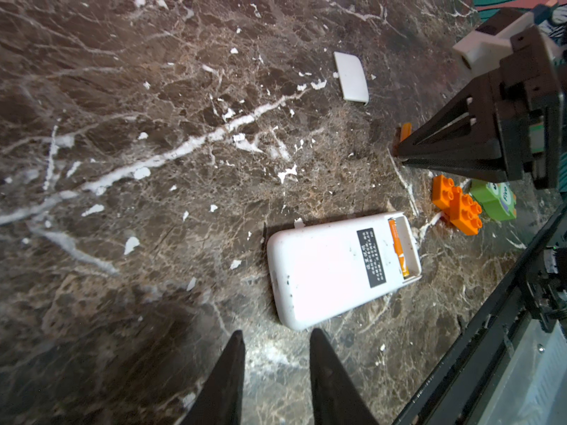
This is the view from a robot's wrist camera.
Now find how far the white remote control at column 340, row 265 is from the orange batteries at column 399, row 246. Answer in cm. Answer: 6.6 centimeters
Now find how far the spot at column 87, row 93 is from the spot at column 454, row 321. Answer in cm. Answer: 32.6 centimeters
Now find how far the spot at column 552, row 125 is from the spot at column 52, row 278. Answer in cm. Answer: 28.7 centimeters
